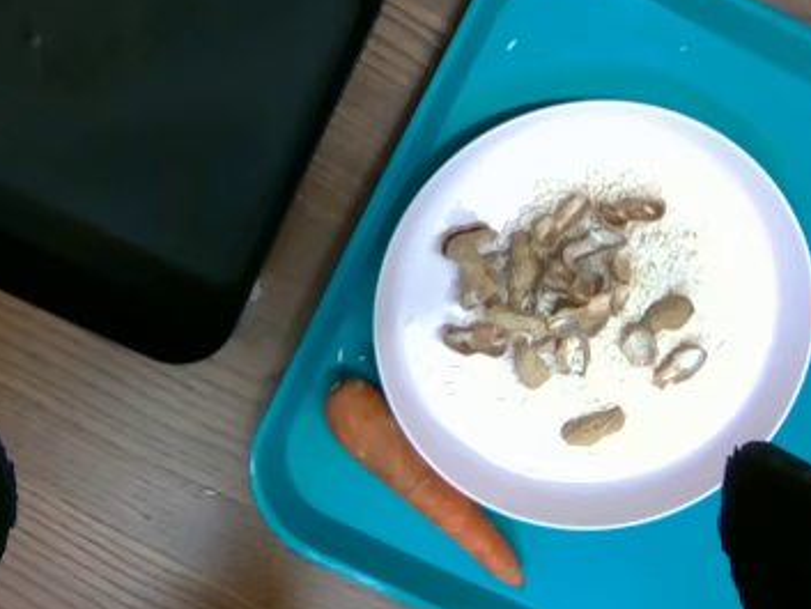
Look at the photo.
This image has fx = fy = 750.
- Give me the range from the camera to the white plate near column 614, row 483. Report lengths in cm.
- about 33.5 cm
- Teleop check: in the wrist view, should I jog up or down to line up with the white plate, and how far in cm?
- down 18.7 cm
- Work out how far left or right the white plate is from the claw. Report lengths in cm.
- right 11.1 cm
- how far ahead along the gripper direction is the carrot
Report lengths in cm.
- about 17.0 cm
